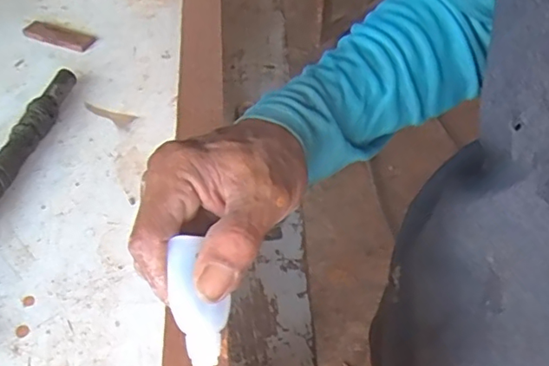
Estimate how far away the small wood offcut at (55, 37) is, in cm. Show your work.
Endpoints: (26, 26), (92, 45)
Actual size ≈ 8.3 cm
Apparent size = sqrt((92 - 26)^2 + (45 - 26)^2) = 69 px
Focal length ≈ 560 px
Distance = focal length * actual size / apparent size = 560 * 8.3 / 69 = 67.4 cm
